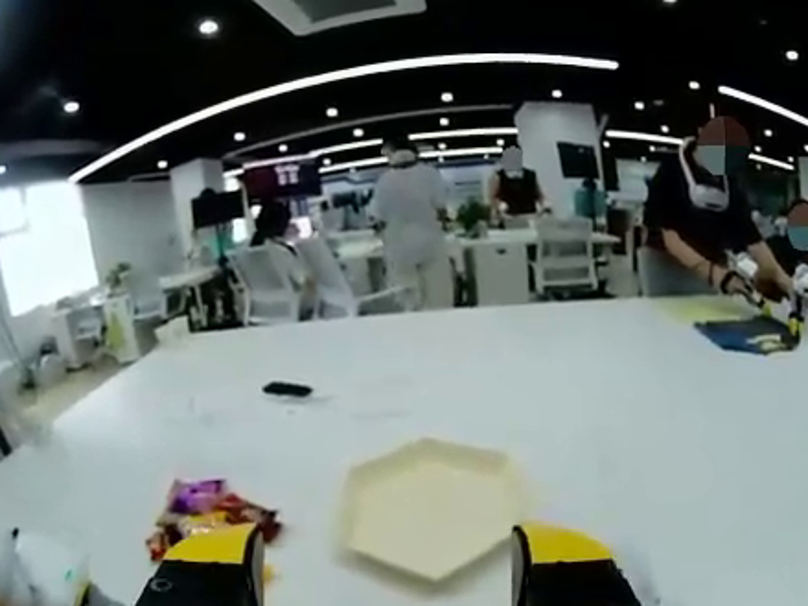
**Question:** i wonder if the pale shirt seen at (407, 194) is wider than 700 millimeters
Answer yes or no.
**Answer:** No.

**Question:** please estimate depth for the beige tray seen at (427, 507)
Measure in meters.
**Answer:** 0.417 meters.

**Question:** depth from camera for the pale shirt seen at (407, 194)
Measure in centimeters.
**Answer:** 224.9 centimeters.

